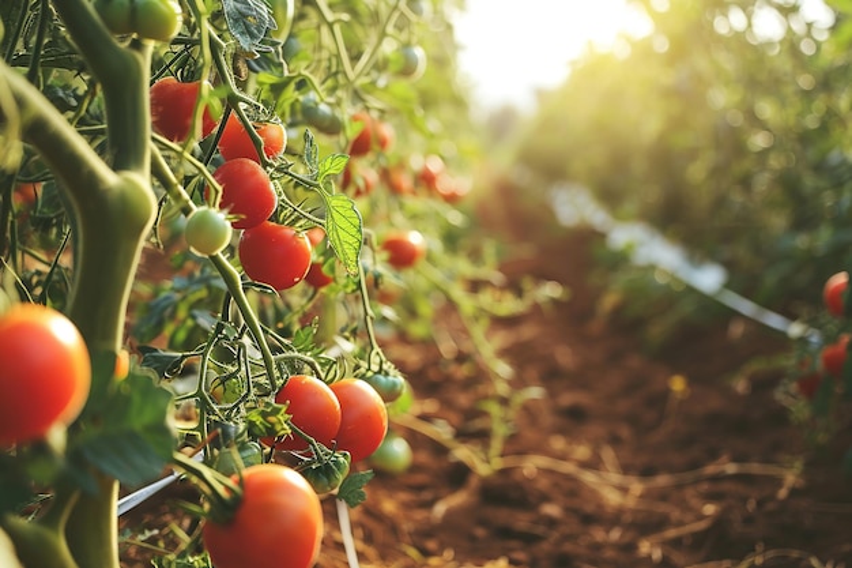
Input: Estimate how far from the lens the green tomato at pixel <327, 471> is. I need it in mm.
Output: 869 millimeters.
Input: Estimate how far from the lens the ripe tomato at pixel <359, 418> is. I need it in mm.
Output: 915 millimeters.
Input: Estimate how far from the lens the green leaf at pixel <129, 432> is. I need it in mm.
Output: 716 millimeters.
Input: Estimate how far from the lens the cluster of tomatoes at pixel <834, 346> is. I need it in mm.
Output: 1547 millimeters.
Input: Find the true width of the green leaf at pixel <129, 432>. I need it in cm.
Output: 5.3 centimeters.
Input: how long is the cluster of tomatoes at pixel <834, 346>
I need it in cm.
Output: 15.9 centimeters.
